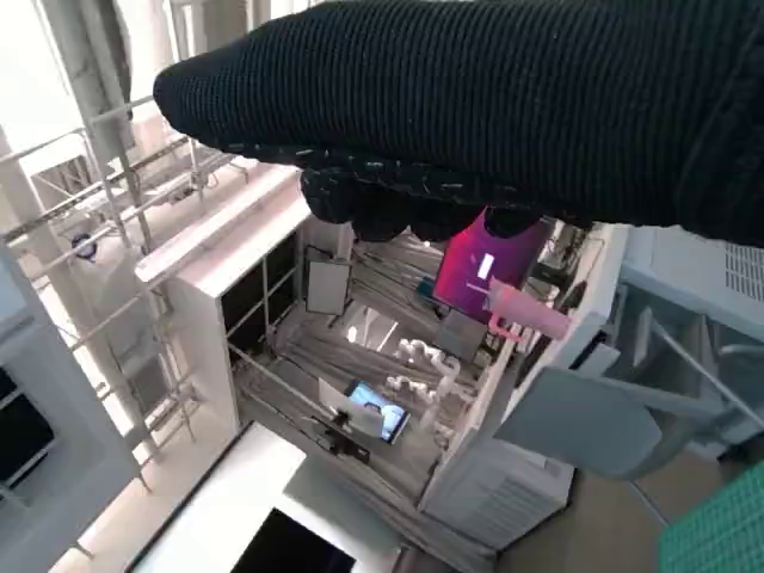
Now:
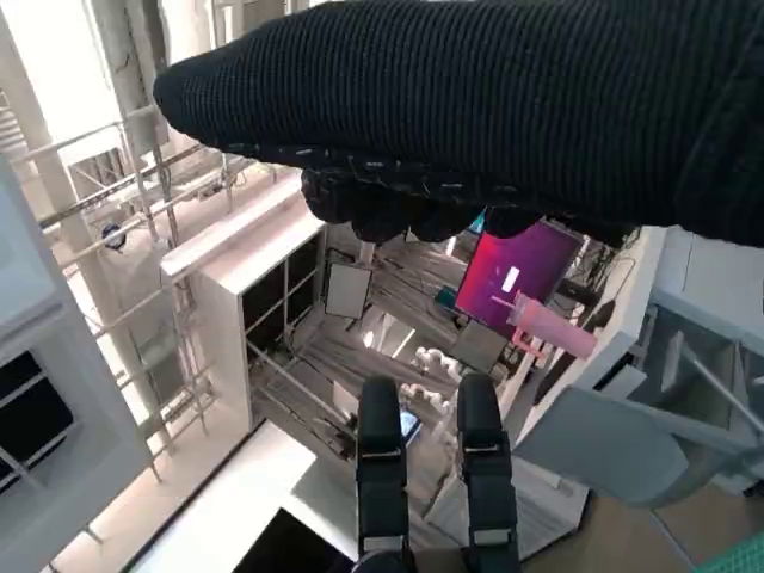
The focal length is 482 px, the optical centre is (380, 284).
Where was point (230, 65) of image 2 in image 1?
on the gripper
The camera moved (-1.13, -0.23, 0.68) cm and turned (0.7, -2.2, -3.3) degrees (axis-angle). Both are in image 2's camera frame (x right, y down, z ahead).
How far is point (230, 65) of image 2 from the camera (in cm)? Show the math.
Same point in image 1: it moves with the camera, so can't triangulate
Depth by eye ~ 8.5 cm
